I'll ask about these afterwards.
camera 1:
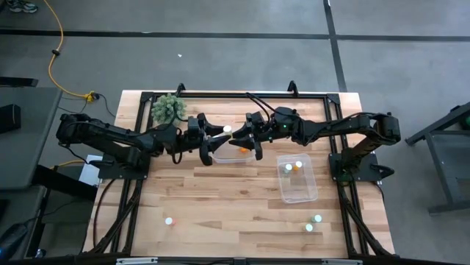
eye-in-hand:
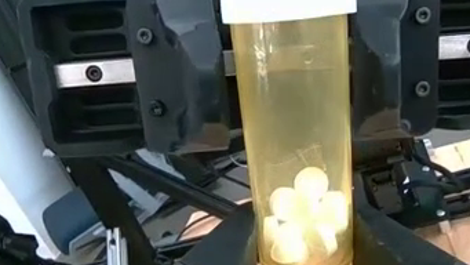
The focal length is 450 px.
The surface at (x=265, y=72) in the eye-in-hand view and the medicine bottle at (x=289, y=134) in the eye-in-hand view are 0.6 inches apart.
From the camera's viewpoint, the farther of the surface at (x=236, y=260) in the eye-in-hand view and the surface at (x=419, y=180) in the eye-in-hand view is the surface at (x=419, y=180) in the eye-in-hand view.
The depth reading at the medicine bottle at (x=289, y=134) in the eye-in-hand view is 3.6 inches.
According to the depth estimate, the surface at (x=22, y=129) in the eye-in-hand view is 118.0 inches from the camera.
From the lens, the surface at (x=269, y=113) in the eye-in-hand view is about 3.5 inches away.
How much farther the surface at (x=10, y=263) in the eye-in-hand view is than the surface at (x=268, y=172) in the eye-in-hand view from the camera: 24.0 inches.
